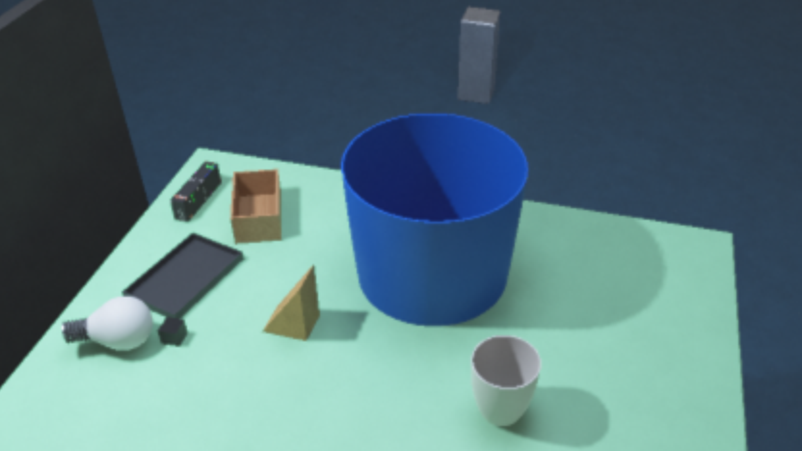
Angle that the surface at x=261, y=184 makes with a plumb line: 1 degree
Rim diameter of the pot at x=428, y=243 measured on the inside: 0.202 metres
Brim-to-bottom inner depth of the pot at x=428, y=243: 0.162 metres
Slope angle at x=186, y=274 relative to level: 0 degrees
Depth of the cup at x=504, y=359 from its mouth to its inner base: 0.074 metres
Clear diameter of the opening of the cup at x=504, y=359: 0.066 metres
